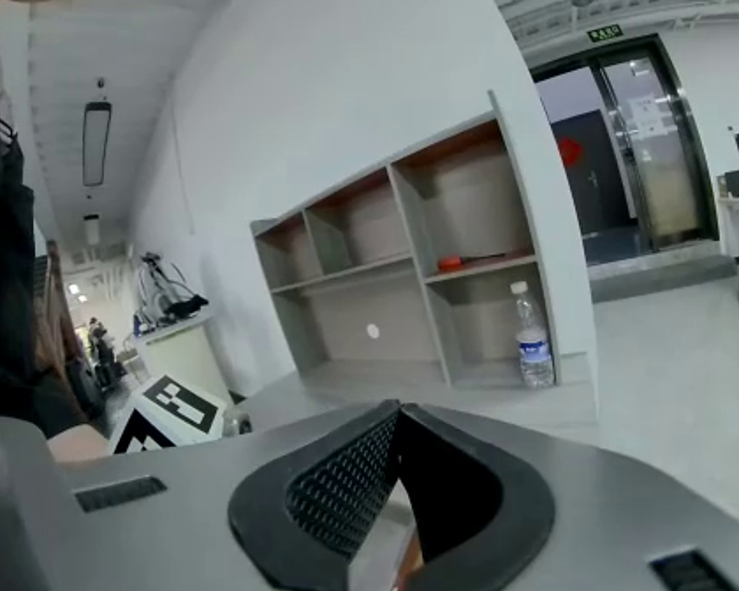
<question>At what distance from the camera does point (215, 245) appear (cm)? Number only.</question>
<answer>137.5</answer>
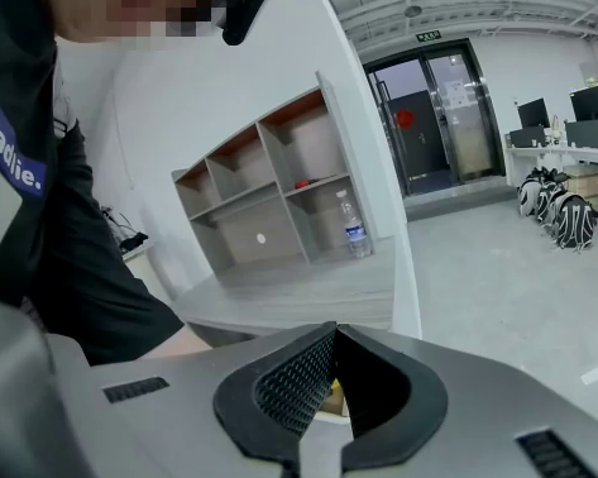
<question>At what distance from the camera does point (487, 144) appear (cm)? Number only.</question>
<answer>177.8</answer>
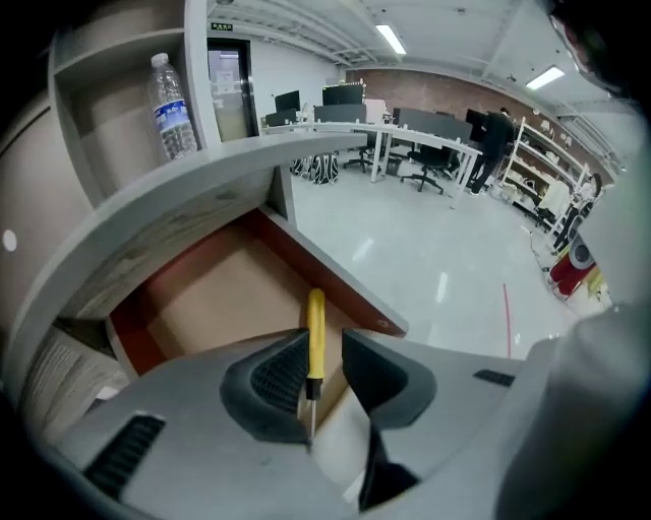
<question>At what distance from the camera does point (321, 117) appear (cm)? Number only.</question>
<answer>171.9</answer>
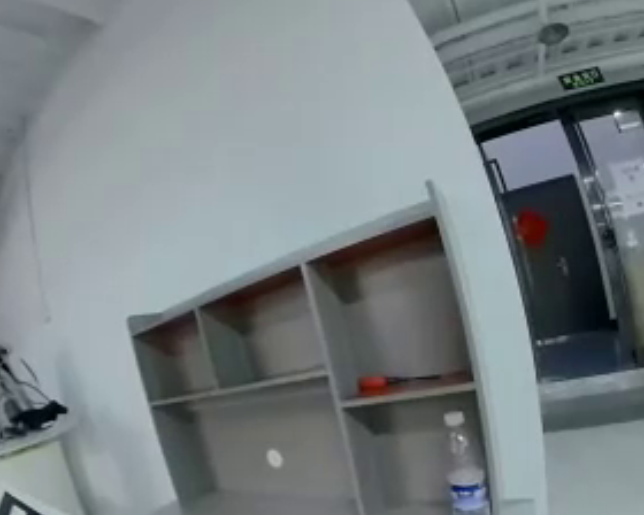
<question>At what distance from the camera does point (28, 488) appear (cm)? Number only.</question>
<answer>77.2</answer>
